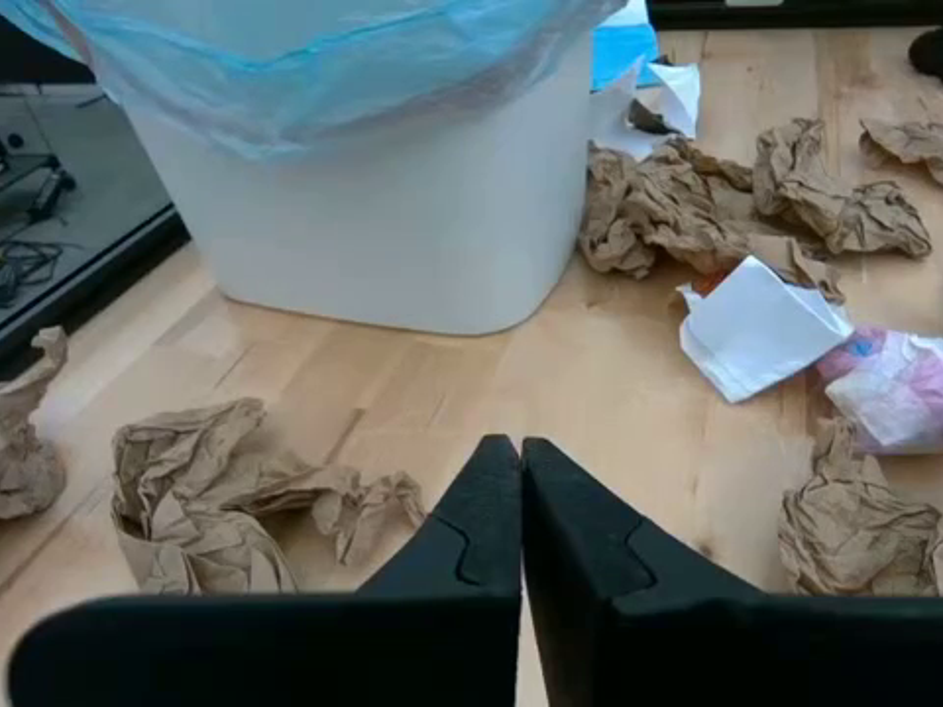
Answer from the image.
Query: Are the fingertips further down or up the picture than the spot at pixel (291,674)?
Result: up
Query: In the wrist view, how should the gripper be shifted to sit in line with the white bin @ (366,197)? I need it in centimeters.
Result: 5.2 cm to the left, 2.9 cm up
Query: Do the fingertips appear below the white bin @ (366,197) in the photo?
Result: yes
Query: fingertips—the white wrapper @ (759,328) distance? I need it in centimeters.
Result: 17.0 cm
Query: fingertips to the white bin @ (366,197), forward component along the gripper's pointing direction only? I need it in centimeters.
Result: 16.7 cm
